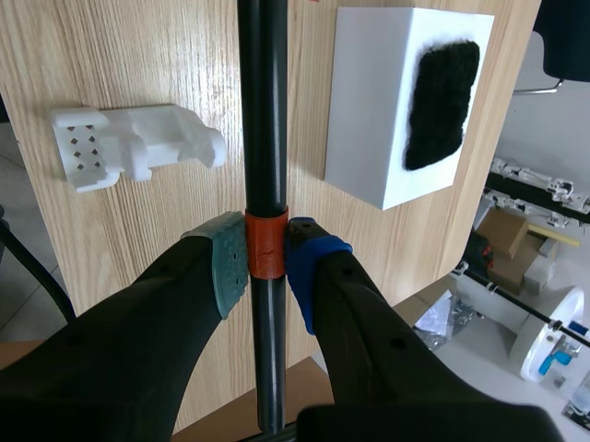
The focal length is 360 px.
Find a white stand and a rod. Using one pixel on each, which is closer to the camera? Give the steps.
White stand: at (135, 145), depth: about 19.5 cm
Rod: at (262, 110), depth: about 9.9 cm
Depths: 9.9 < 19.5
Closer: rod
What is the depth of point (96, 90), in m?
0.218
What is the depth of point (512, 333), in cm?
201.7
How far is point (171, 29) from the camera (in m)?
0.228
